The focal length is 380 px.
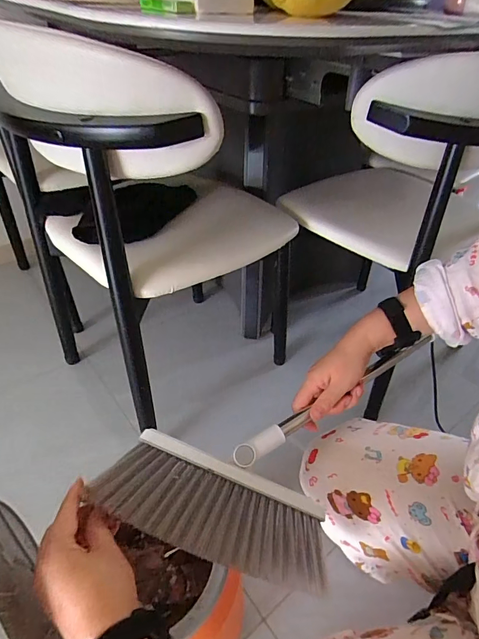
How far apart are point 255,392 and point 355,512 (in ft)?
1.974

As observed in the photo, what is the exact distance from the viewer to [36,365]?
110.4cm

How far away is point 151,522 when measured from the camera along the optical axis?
1.262ft

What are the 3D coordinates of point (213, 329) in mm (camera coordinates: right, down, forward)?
(-76, 35, 1258)

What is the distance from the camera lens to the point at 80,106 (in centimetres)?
52.6

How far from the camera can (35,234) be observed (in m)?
0.864

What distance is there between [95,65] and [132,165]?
0.110m

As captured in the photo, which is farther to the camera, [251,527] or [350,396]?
[350,396]

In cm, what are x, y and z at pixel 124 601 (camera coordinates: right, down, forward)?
(-9.0, 22.6, 30.8)

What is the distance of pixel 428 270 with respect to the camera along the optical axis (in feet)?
1.539

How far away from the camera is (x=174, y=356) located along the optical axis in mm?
1167

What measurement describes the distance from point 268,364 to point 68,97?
0.778m

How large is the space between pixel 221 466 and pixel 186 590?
0.261 metres

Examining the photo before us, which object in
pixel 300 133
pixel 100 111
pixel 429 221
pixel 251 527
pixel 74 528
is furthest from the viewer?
pixel 300 133

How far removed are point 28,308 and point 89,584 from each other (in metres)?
1.160

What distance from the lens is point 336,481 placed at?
463 mm

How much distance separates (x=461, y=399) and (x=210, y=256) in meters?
0.783

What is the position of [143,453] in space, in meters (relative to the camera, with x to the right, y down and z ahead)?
(-0.100, 0.145, 0.418)

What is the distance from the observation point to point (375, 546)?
1.481 ft

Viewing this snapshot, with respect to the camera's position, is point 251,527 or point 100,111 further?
point 100,111

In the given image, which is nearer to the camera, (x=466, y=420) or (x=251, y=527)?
(x=251, y=527)

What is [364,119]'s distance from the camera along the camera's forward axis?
0.603 meters

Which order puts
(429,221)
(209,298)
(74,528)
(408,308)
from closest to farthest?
(74,528), (408,308), (429,221), (209,298)
